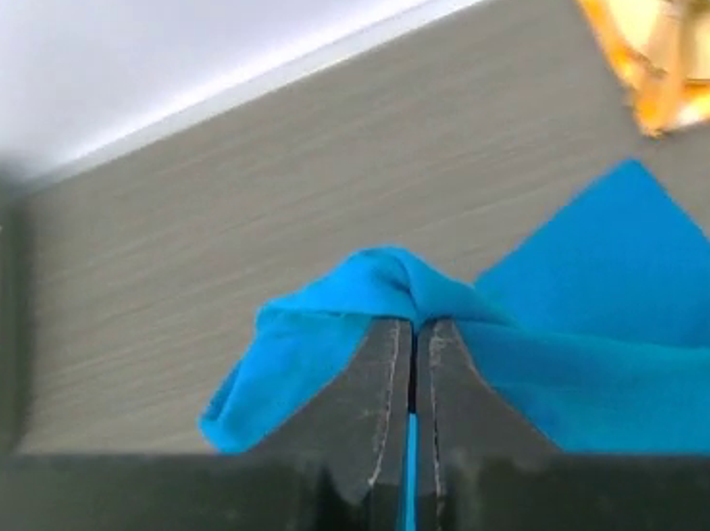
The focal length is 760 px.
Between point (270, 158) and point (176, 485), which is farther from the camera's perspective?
point (270, 158)

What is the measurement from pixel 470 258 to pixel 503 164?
3.36 inches

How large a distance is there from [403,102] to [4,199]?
0.482 m

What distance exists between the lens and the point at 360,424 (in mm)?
87

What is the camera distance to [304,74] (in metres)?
0.767

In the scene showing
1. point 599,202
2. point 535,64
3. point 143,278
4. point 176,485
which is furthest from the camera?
point 143,278

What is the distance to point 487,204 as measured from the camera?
2.048ft

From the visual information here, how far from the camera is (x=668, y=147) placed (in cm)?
56.0

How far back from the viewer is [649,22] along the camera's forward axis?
569 millimetres

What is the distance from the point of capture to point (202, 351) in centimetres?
73.3

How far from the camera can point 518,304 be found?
586 mm

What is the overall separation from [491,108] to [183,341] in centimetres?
36.6

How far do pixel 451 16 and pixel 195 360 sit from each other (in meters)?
0.405

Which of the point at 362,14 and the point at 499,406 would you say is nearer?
the point at 499,406

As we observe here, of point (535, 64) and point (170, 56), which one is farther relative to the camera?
point (170, 56)

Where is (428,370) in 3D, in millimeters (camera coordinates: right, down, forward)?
(10, 15, 106)

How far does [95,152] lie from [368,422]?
87.2cm

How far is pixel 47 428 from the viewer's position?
0.806 meters

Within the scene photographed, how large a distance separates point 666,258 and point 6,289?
669 millimetres

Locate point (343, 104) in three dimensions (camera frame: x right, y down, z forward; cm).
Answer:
(-1.0, -15.6, 73.0)

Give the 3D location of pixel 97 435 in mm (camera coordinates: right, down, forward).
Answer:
(-250, 166, 769)

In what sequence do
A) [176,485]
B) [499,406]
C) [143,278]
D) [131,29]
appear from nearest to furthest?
[176,485] → [499,406] → [131,29] → [143,278]

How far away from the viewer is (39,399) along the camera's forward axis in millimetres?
823
